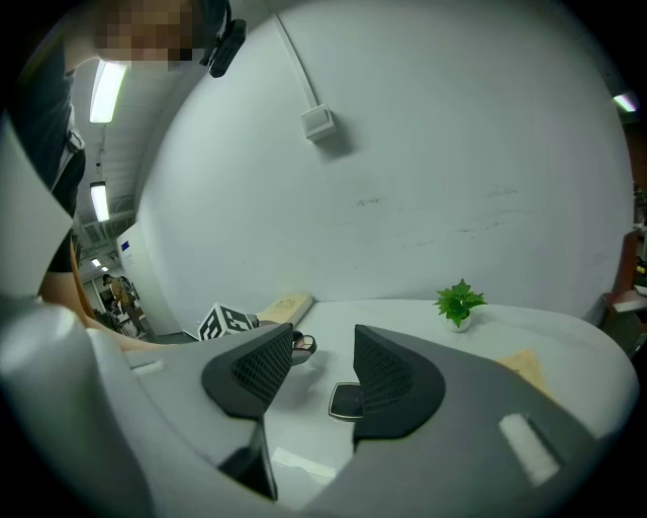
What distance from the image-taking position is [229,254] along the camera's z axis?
0.696m

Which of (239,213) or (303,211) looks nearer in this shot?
(303,211)

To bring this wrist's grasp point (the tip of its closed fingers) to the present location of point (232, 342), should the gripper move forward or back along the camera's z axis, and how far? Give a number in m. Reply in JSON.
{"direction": "back", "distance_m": 0.043}

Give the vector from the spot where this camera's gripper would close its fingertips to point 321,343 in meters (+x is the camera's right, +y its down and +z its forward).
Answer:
(0.002, 0.185, 0.265)

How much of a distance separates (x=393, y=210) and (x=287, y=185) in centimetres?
34.6

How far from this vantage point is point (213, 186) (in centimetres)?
60.8

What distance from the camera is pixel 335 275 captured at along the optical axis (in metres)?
0.523

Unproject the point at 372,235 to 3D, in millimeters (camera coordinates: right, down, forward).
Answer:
(145, -56, 439)

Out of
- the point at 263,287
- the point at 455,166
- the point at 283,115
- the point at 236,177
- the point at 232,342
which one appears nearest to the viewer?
the point at 232,342

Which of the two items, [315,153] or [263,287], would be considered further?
[263,287]

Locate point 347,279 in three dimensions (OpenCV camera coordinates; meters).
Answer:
(0.080, 0.087, 0.512)

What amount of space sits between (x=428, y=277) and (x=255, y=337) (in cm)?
49.5

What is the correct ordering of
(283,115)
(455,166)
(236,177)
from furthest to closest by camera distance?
(236,177) > (283,115) > (455,166)

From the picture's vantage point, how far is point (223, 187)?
58.6 centimetres

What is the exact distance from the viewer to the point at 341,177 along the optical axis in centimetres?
41.7

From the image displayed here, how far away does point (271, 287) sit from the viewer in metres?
0.655

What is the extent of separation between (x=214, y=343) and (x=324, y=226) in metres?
0.447

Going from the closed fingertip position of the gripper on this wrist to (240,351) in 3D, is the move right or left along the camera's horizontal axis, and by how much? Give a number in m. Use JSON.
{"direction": "left", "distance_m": 0.031}

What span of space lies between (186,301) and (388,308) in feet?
6.111

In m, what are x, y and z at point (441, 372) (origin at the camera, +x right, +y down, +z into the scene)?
(0.045, 0.046, 0.041)

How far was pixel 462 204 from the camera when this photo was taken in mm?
324

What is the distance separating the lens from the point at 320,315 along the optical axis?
497 mm

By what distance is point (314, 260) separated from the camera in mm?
532

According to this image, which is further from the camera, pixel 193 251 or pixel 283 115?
pixel 193 251

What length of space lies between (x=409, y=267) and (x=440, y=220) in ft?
0.538

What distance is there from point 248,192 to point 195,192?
0.460 meters

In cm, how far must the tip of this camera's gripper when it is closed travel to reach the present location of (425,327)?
35.0
